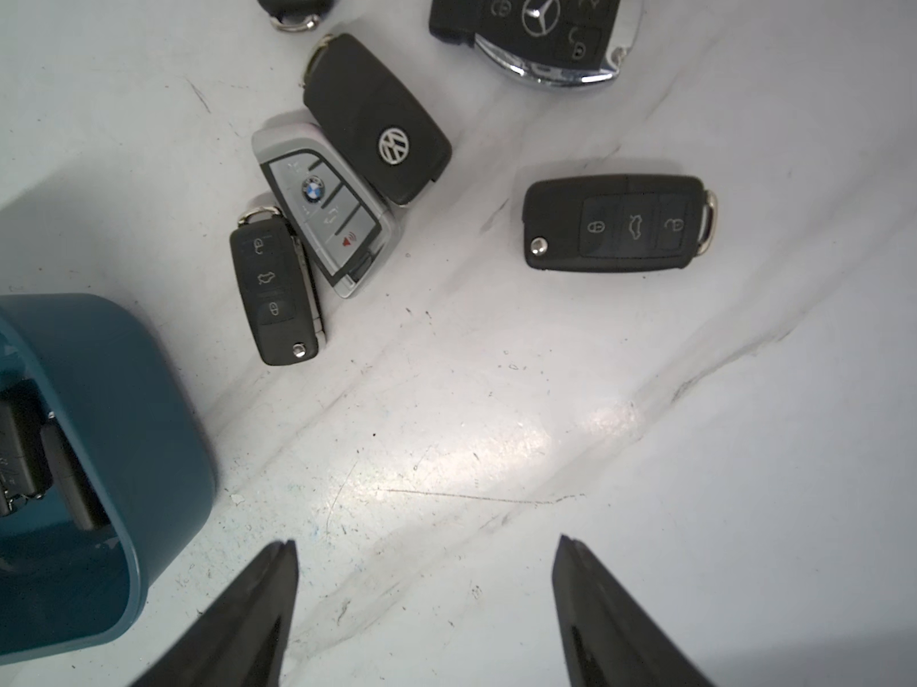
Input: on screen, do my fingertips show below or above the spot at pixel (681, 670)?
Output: above
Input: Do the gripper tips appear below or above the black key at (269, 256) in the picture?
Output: below
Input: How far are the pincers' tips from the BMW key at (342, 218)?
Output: 12.7 centimeters
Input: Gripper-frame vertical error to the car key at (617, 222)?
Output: up 6.2 centimeters
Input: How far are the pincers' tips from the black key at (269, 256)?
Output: 13.6 centimeters
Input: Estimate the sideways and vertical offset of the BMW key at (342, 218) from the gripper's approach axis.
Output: left 3.8 centimeters, up 5.9 centimeters
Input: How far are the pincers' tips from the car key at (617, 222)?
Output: 12.4 centimeters
